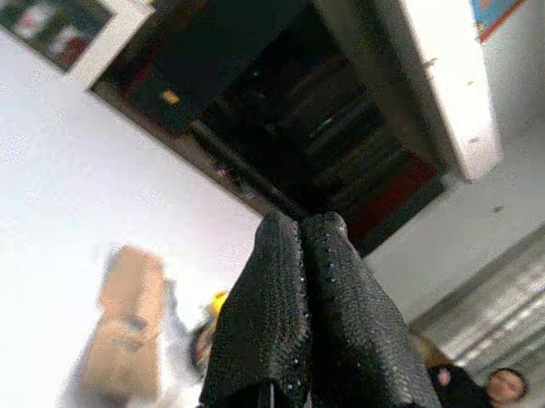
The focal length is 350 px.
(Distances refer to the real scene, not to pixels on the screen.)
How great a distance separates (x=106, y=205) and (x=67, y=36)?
84.3 centimetres

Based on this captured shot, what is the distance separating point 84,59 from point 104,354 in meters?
0.984

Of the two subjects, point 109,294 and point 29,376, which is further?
point 109,294

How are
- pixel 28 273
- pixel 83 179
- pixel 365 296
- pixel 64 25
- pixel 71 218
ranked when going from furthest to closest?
pixel 64 25
pixel 83 179
pixel 71 218
pixel 28 273
pixel 365 296

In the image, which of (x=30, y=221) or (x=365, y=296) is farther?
(x=30, y=221)

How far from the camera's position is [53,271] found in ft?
0.893

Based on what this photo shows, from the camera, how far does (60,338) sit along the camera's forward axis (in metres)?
0.233

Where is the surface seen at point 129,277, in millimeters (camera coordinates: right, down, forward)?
(-133, 73, 324)

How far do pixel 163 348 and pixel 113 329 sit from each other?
47 millimetres

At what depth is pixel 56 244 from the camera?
29.7 centimetres

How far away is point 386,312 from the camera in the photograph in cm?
6.0

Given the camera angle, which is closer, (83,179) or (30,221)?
(30,221)

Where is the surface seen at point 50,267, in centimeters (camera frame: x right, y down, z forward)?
(-17.5, 5.4, 27.4)

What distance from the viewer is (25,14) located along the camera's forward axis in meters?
0.933

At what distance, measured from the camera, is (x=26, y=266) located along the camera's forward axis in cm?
25.7

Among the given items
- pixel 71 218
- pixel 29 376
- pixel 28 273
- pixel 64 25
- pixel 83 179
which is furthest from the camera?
pixel 64 25

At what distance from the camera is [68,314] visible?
0.828ft

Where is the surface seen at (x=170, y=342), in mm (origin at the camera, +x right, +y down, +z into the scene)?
(-90, 128, 308)

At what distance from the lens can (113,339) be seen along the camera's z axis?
265 millimetres

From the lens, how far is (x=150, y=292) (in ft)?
1.067

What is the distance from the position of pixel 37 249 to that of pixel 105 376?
117mm

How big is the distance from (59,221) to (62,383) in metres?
0.159
